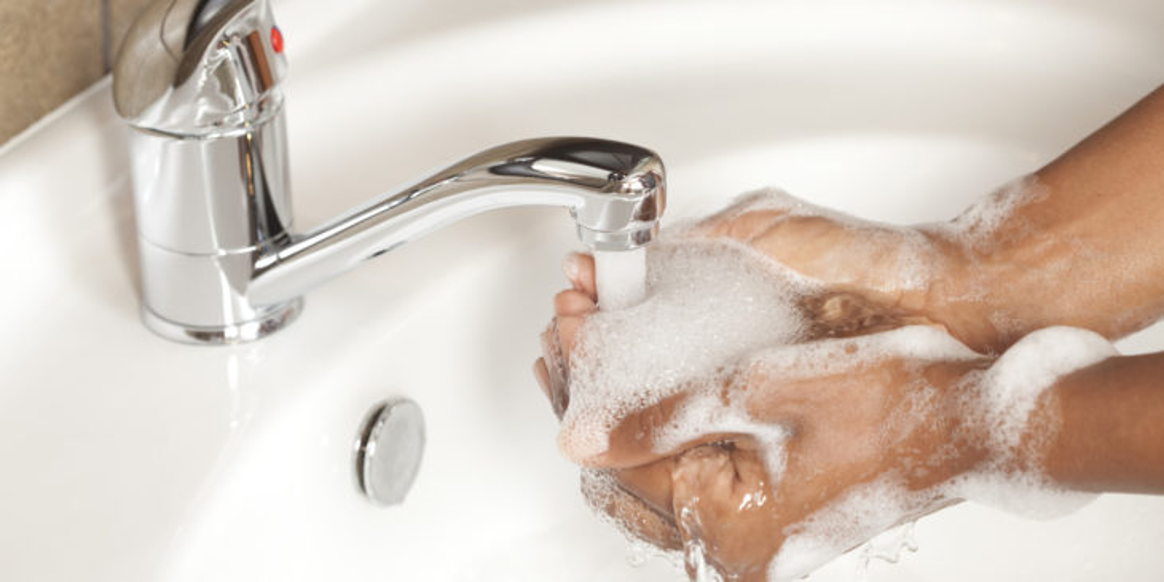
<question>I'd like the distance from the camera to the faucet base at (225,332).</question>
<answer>65.4 cm</answer>
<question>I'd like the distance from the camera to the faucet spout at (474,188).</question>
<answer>59.5 cm</answer>
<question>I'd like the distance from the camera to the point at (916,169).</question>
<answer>80.6 cm</answer>
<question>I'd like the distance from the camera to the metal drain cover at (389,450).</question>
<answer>68.6 cm</answer>
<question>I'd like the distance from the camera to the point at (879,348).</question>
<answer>64.6 cm</answer>
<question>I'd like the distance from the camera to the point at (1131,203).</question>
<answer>69.8 cm</answer>
